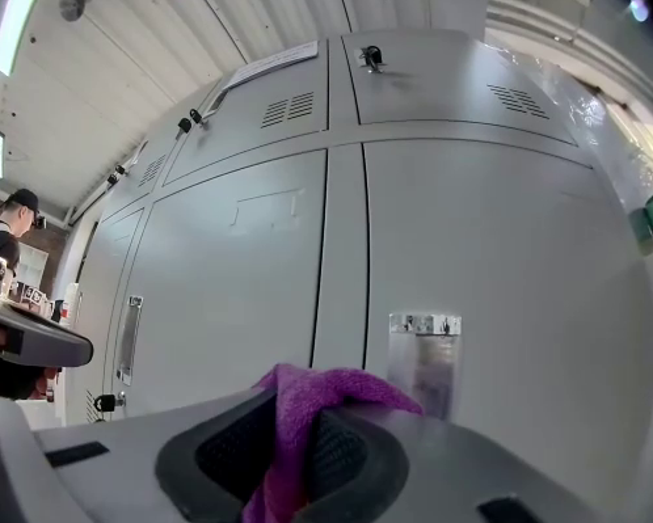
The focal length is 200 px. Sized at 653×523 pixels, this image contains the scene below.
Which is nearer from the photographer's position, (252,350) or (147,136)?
(252,350)

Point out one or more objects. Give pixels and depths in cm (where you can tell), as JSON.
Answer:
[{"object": "locker door", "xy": [239, 273], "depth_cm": 14.4}, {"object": "cloth", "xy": [295, 433]}]

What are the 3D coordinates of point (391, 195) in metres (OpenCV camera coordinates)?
(0.047, -0.047, 0.142)

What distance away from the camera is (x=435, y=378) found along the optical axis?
0.308ft

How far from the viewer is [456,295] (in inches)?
4.27

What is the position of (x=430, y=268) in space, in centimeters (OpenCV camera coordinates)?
(6.4, 0.3, 11.8)

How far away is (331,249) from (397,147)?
109 millimetres

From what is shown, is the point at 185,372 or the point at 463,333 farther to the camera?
the point at 185,372

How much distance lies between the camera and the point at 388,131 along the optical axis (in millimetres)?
168

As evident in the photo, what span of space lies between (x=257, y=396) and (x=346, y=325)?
0.209 feet

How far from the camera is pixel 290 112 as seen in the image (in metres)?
0.22

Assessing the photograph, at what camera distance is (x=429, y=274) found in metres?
0.12

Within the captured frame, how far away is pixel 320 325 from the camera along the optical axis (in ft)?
0.39

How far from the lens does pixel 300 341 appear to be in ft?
0.38

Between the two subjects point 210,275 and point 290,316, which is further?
point 210,275

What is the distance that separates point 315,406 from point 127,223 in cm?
39.4

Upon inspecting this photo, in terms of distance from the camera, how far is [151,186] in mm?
252

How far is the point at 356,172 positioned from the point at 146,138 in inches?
26.28
